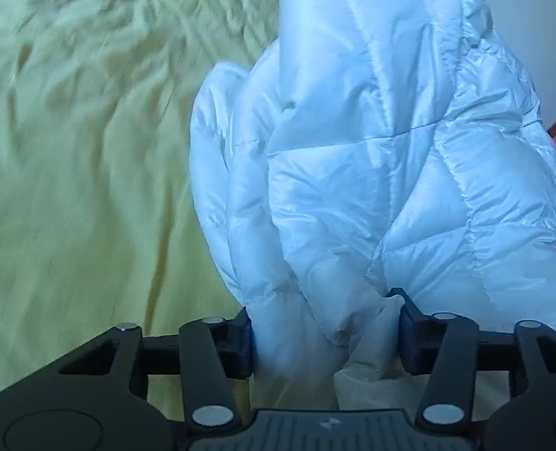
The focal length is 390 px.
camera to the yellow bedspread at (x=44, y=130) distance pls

0.162 m

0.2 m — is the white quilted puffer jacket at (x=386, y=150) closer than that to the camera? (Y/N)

Y

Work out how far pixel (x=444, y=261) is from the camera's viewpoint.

0.145 m

